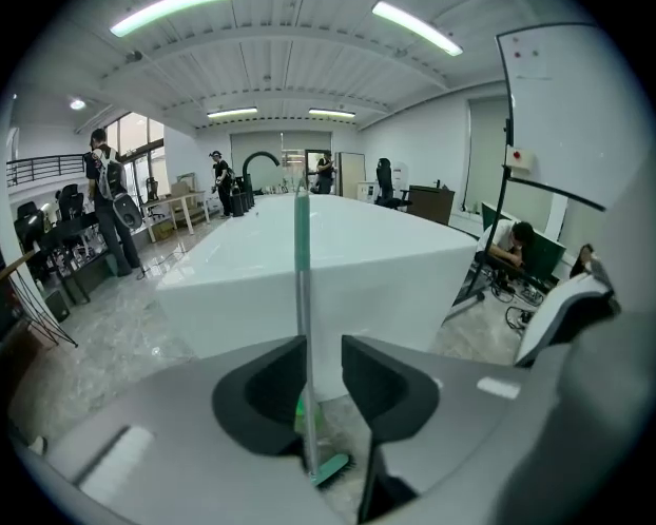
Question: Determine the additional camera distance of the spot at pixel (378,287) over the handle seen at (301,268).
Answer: It's 3.3 inches deeper.

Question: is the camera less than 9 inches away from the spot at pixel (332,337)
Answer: nope

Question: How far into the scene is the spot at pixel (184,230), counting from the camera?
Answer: The camera is 106.1 inches from the spot at pixel (184,230).

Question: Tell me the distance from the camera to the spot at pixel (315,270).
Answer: Around 8.5 inches.

